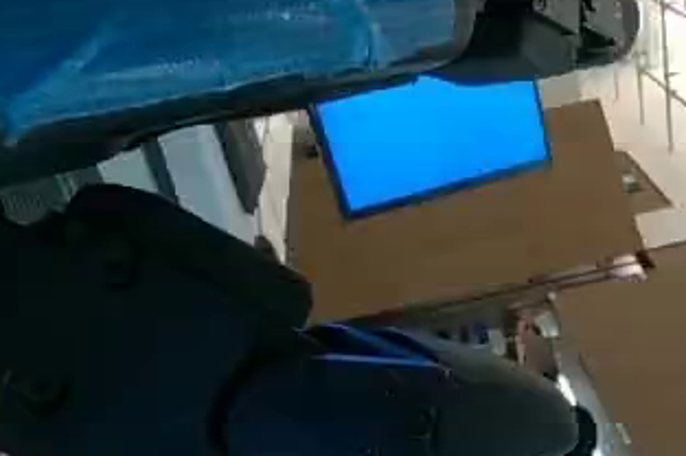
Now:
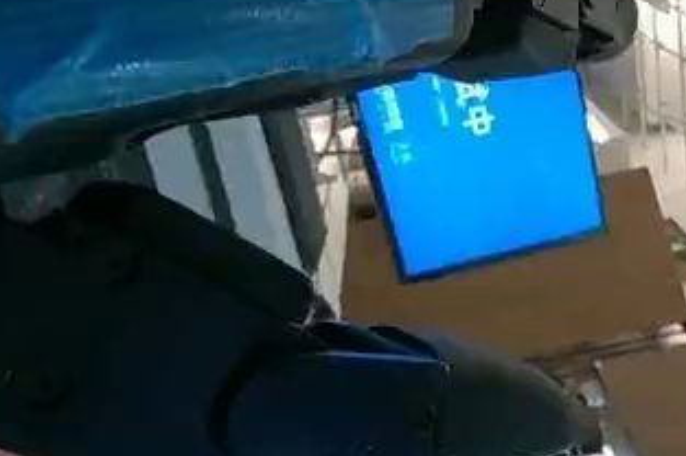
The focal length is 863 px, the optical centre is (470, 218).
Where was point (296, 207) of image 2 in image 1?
[234, 146]
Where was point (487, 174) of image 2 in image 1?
[428, 106]
